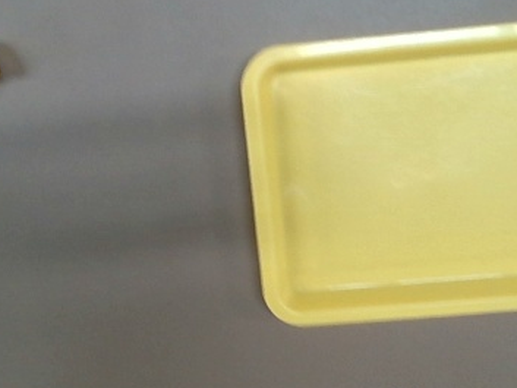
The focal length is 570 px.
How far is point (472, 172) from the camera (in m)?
0.532
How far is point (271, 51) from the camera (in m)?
0.490
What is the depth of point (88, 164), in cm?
54.6
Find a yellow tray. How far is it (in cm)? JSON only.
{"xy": [438, 172], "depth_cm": 53.3}
